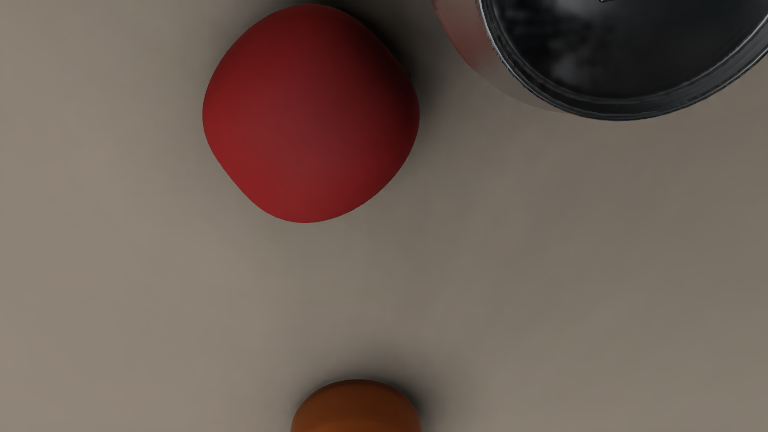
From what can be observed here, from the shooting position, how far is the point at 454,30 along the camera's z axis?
0.347ft

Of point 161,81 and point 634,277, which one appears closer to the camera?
point 161,81

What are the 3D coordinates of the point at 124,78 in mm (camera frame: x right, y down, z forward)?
(-75, -40, 187)

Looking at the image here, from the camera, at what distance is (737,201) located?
0.715 feet

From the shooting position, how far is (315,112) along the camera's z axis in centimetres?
15.7

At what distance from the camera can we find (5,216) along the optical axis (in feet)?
0.683

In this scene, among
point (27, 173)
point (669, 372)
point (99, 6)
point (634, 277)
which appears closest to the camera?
point (99, 6)

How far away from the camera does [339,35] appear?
158 millimetres

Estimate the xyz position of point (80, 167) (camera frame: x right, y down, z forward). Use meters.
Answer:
(-0.094, -0.015, 0.201)

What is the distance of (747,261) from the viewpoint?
231 millimetres

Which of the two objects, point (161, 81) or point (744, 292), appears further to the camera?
point (744, 292)

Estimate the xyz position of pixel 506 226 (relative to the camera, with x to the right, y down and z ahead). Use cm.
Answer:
(4.1, 0.4, 21.9)

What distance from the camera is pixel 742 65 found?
0.098 metres

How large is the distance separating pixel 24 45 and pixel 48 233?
0.204 feet

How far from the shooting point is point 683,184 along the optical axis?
0.701 feet

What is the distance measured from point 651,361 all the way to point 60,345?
22.2 cm

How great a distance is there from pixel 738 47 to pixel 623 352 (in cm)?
17.4

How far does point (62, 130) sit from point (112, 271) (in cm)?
5.2

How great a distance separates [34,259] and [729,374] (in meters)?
0.262

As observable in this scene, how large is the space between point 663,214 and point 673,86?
128 millimetres

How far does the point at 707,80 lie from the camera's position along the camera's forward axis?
0.101 meters

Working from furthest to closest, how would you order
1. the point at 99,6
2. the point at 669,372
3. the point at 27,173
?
1. the point at 669,372
2. the point at 27,173
3. the point at 99,6
